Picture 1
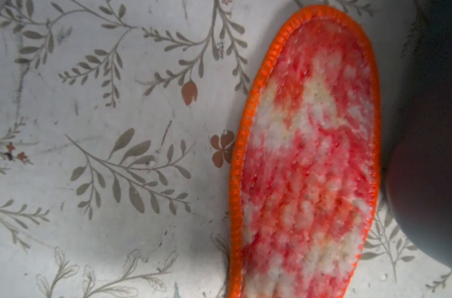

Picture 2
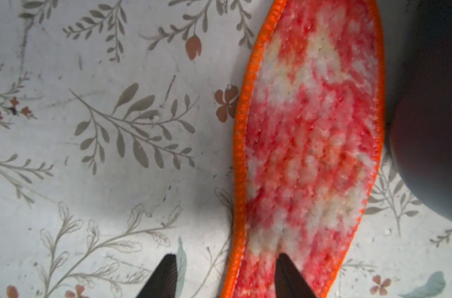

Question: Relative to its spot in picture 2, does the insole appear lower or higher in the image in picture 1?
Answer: lower

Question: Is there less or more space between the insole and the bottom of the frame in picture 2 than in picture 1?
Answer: more

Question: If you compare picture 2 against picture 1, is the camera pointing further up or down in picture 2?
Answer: down

